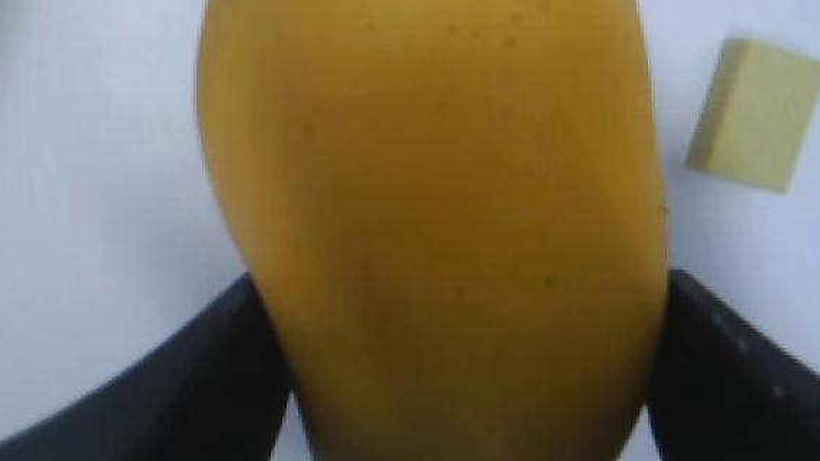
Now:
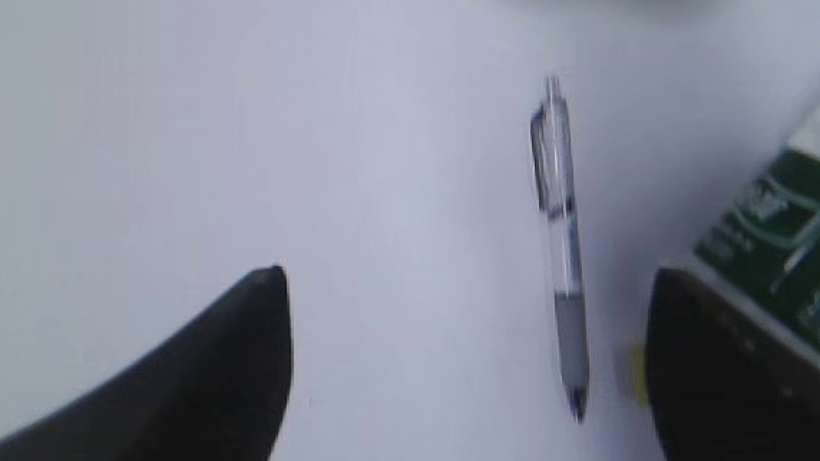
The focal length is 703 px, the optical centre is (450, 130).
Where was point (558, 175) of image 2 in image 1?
out of view
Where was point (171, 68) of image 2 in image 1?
out of view
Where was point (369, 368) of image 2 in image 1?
out of view
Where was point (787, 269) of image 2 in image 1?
out of view
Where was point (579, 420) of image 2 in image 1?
out of view
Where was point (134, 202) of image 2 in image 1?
out of view
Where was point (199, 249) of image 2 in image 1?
out of view
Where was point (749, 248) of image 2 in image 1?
out of view
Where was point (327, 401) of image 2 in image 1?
out of view
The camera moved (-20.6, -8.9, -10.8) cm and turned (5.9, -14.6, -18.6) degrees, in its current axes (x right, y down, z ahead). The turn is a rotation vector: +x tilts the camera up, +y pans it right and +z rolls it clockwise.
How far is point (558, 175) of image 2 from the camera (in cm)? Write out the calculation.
Match in image 1: out of view, so can't triangulate
Depth by eye ≈ 28.9 cm
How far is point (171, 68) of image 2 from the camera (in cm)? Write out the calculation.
Match in image 1: out of view, so can't triangulate
Depth by eye ≈ 32.3 cm
